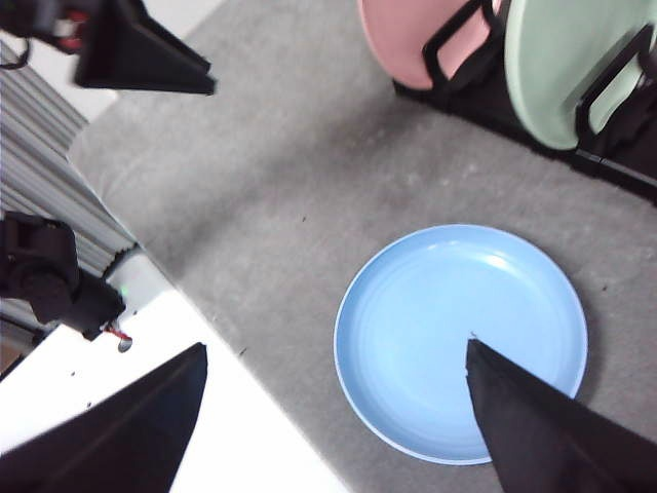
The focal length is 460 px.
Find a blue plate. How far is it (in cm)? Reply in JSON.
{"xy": [446, 285], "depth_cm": 41.8}
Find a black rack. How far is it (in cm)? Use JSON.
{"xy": [617, 154], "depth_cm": 41.7}
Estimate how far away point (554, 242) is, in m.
0.410
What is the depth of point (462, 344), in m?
0.388
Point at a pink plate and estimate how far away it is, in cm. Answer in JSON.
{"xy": [397, 26], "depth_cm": 48.6}
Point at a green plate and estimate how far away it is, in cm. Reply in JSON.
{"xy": [562, 41], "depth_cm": 38.3}
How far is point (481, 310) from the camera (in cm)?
39.6
